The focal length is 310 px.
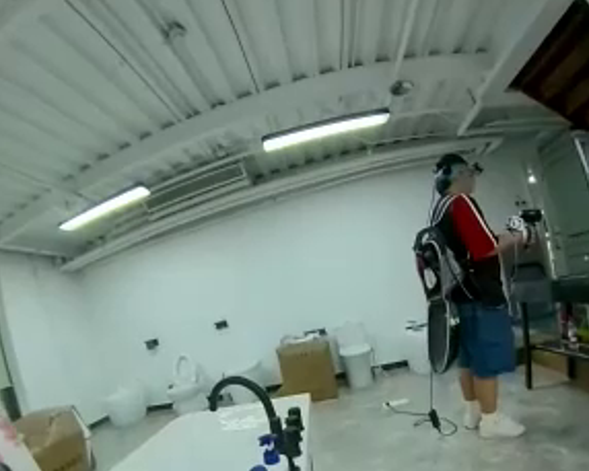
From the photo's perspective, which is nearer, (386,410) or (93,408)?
(386,410)

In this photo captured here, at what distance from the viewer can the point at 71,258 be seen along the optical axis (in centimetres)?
401.9

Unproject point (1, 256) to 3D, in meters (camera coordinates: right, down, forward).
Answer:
(-3.693, -0.032, 3.053)

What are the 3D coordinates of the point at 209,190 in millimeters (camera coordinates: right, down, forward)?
(-957, -544, 3607)

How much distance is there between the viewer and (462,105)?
3512 millimetres

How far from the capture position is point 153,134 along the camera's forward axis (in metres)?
2.829

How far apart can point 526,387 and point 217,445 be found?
250.4 cm

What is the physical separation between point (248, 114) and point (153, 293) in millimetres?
2720

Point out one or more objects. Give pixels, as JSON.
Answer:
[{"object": "person", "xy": [468, 301]}]

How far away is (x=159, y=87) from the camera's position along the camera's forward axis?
2.348 meters

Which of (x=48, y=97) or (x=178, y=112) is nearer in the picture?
(x=48, y=97)

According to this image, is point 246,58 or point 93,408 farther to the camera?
point 93,408

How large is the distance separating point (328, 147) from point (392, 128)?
31.74 inches

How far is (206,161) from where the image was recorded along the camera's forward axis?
3.575 m

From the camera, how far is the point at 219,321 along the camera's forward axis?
392.7 centimetres

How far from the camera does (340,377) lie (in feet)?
11.470

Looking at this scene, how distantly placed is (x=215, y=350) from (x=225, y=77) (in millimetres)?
3136

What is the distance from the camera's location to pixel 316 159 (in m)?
4.443
